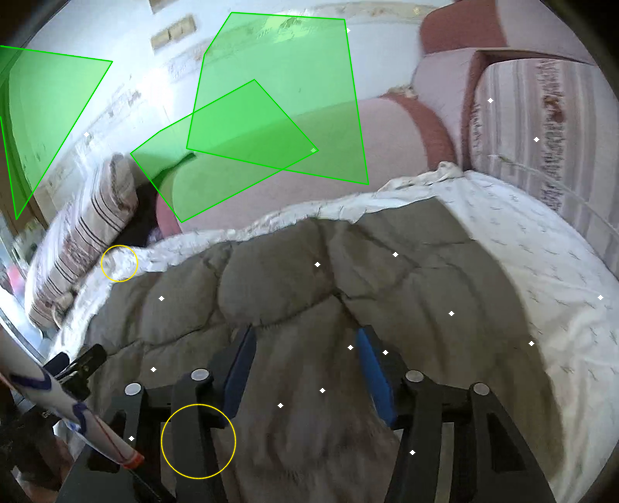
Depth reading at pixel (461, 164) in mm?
481 millimetres
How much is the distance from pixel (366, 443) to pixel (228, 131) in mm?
842 millimetres
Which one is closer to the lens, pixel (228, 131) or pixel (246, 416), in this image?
pixel (246, 416)
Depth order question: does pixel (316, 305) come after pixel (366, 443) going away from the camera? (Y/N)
Y
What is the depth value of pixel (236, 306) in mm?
179 millimetres
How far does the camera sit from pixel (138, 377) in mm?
157 millimetres
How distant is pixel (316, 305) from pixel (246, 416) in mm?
90 millimetres
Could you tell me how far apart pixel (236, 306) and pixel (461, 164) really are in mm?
625 millimetres
